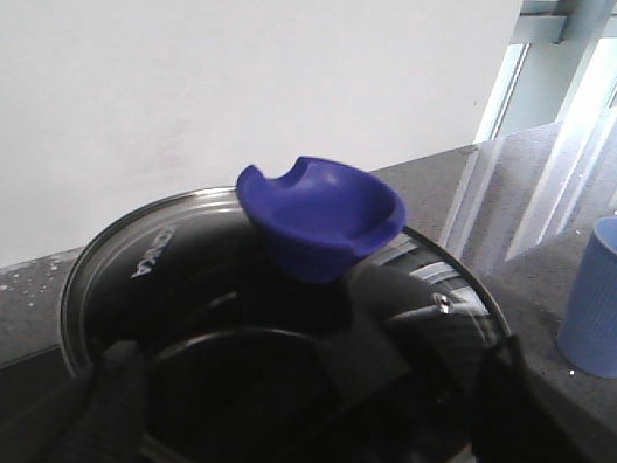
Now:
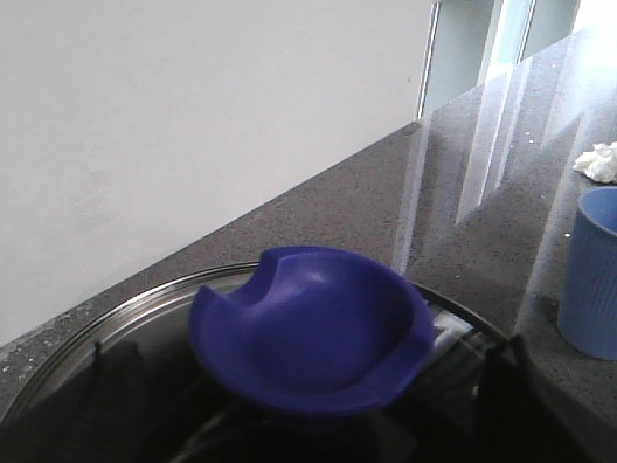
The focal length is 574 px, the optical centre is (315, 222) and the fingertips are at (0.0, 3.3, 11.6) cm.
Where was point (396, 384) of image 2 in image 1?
[365, 245]
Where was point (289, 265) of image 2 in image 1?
[315, 170]
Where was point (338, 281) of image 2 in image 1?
[346, 185]
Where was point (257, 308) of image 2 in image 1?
[287, 190]
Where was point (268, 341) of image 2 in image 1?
[287, 210]
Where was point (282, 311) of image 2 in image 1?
[303, 196]
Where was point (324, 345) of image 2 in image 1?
[326, 221]
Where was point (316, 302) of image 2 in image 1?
[328, 196]
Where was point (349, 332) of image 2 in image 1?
[346, 218]
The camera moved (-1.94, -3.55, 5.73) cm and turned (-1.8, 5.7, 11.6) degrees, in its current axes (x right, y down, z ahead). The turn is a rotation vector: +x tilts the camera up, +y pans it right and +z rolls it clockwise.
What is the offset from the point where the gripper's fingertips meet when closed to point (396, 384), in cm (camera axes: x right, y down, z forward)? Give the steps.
Match in image 1: (365, 245)
Lens distortion: small
Corrected for the turn = (365, 245) rotated by (1.8, -5.7, -11.6) degrees = (310, 222)
Shift in y = 222 − 384 = -162 px
Pixels from centre = 222 − 222 = 0 px
Depth = (focal length × move down − pixels from centre × move ahead) / shift = (574 × (-3.55) − 0 × 5.73) / (-162) = (-2037.7 − 0) / (-162) = -2037.7 / (-162) = 12.6 cm
Right of the camera = (x − centre x) × depth / focal length = (396 − 315) × 12.6 / 574 = 1.8 cm
Down from the camera = (y − centre y) × depth / focal length = (384 − 222) × 12.6 / 574 = 3.6 cm
Offset = (right, down, depth) − fingertips = (1.8, 3.6, 12.6) − (0.0, 3.3, 11.6) = (1.8, 0.3, 1.0) cm
Between the fingers? maybe
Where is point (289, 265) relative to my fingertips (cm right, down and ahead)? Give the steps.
Match in image 1: (315, 170)
Lens distortion: small
Corrected for the turn = (315, 170) rotated by (1.8, -5.7, -11.6) degrees = (246, 158)
Shift in y = 158 − 265 = -107 px
Pixels from centre = 158 − 222 = -64 px
Depth = (focal length × move down − pixels from centre × move ahead) / shift = (574 × (-3.55) − (-64) × 5.73) / (-107) = (-2037.7 − (-366.72)) / (-107) = -1670.98 / (-107) = 15.6 cm
Right of the camera = (x − centre x) × depth / focal length = (289 − 315) × 15.6 / 574 = -0.7 cm
Down from the camera = (y − centre y) × depth / focal length = (265 − 222) × 15.6 / 574 = 1.2 cm
Offset = (right, down, depth) − fingertips = (-0.7, 1.2, 15.6) − (0.0, 3.3, 11.6) = (-0.7, -2.1, 4.0) cm
Between the fingers? no
